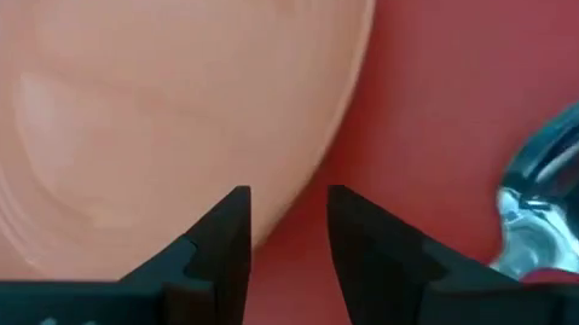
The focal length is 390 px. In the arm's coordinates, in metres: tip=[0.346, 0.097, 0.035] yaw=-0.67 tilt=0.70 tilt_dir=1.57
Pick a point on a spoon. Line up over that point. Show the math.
Spoon: at (569, 186)
Spot straight below the gripper: (329, 200)
Gap right in the picture ≈ 0.071 m
Gap up in the picture ≈ 0.004 m
Picture right, in the arm's axes = (cos(yaw), sin(yaw)) = (cos(-0.67), sin(-0.67)) = (0.784, -0.621)
Picture up, in the arm's axes = (-sin(yaw), cos(yaw)) = (0.621, 0.784)
Move = gap right × picture right + gap up × picture up = 0.071 × (0.784, -0.621) + 0.004 × (0.621, 0.784) = (0.058, -0.041) m
New position = tip + move = (0.346, 0.097) + (0.058, -0.041) = (0.404, 0.056) m
Length of the move = √(0.058² + (-0.041)²) = 0.071 m
Lined up before the move (within 0.02 m)? 0.071 ≥ 0.02, so no
